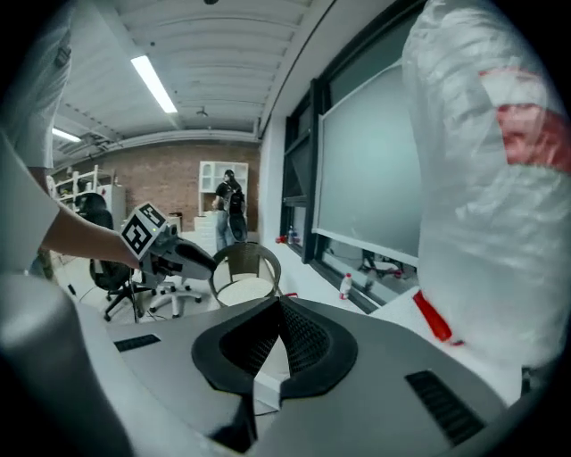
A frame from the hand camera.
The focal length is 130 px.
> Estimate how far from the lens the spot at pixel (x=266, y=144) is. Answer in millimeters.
It's roughly 2321mm from the lens.
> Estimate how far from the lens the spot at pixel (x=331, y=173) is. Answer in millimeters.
It's roughly 1170mm from the lens.
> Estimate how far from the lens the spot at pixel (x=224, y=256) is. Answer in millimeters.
It's roughly 1055mm from the lens.
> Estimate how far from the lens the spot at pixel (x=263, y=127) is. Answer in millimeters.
It's roughly 2448mm from the lens.
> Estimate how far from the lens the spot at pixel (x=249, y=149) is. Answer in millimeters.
It's roughly 2938mm from the lens.
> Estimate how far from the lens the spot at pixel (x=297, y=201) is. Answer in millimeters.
It's roughly 1734mm from the lens.
